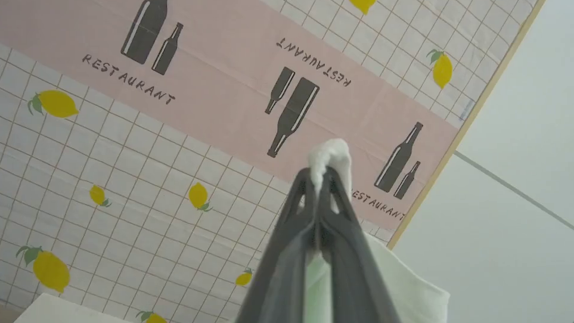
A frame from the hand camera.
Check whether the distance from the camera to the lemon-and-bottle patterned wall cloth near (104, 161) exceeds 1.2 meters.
nope
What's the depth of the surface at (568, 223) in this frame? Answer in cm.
74.5 centimeters
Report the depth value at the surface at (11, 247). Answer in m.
0.665 meters
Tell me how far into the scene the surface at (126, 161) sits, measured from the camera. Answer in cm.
63.5 centimeters
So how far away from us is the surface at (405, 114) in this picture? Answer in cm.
65.8 centimeters
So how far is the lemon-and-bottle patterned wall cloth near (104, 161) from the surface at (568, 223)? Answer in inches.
46.6 inches
